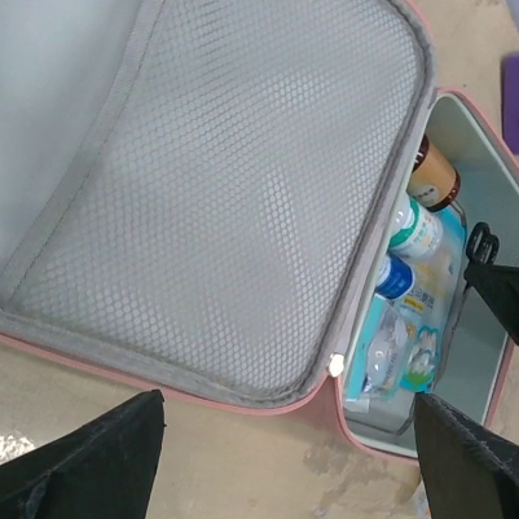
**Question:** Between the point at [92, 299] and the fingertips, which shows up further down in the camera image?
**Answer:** The fingertips are further down in the camera image.

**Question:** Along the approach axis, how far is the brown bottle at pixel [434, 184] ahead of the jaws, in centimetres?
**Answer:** 26.3 cm.

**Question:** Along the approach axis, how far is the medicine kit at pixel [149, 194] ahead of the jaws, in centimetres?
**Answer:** 11.2 cm.

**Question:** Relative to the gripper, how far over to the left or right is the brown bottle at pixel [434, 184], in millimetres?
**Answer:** 105 mm right, approximately.

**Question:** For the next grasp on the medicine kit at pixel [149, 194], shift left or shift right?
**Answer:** Left, I think.

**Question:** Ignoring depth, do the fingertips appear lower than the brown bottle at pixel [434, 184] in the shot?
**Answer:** Yes.

